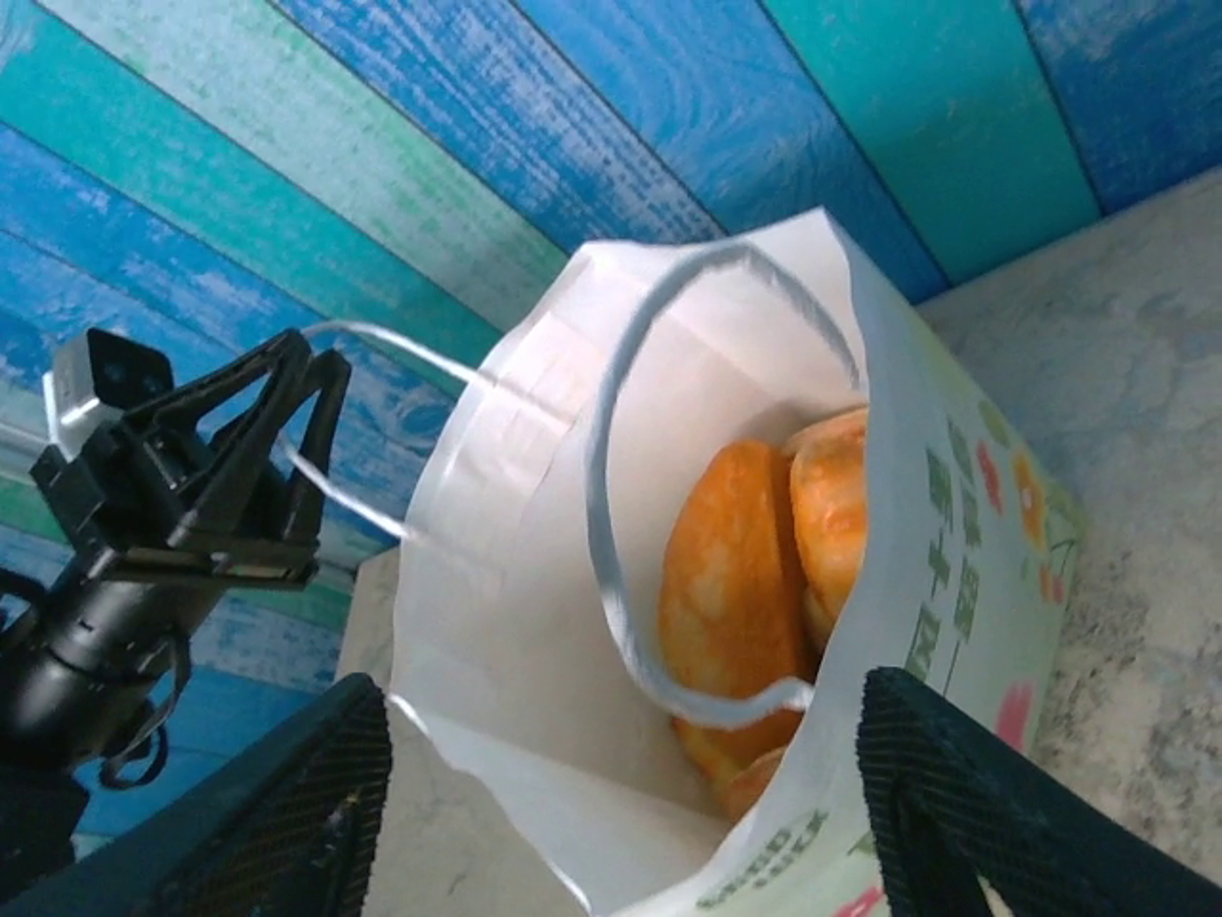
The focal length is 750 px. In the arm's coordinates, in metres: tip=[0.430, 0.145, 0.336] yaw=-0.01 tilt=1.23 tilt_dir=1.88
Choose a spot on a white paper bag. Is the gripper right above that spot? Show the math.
White paper bag: at (510, 673)
Spot straight below the gripper: (1180, 899)
Error right in the picture: about -0.165 m
Error up in the picture: about 0.075 m
Picture right, in the arm's axes = (cos(yaw), sin(yaw)) = (cos(-0.01), sin(-0.01)) = (1.000, -0.010)
Picture up, in the arm's axes = (-sin(yaw), cos(yaw)) = (0.010, 1.000)
Move = error right * picture right + error up * picture up = -0.165 * (1.000, -0.010) + 0.075 * (0.010, 1.000) = (-0.164, 0.077) m
New position = tip + move = (0.430, 0.145) + (-0.164, 0.077) = (0.266, 0.222) m
Length of the move = sqrt((-0.164)^2 + 0.077^2) = 0.181 m
Lined up (within 0.02 m)? 0.181 >= 0.02, so no
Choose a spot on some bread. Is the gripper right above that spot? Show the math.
Bread: at (732, 631)
Spot straight below the gripper: (1180, 899)
Error right in the picture: about -0.096 m
Error up in the picture: about 0.091 m
Picture right, in the arm's axes = (cos(yaw), sin(yaw)) = (cos(-0.01), sin(-0.01)) = (1.000, -0.010)
Picture up, in the arm's axes = (-sin(yaw), cos(yaw)) = (0.010, 1.000)
Move = error right * picture right + error up * picture up = -0.096 * (1.000, -0.010) + 0.091 * (0.010, 1.000) = (-0.095, 0.092) m
New position = tip + move = (0.430, 0.145) + (-0.095, 0.092) = (0.335, 0.237) m
Length of the move = sqrt((-0.095)^2 + 0.092^2) = 0.132 m
Lined up (within 0.02 m)? 0.132 >= 0.02, so no
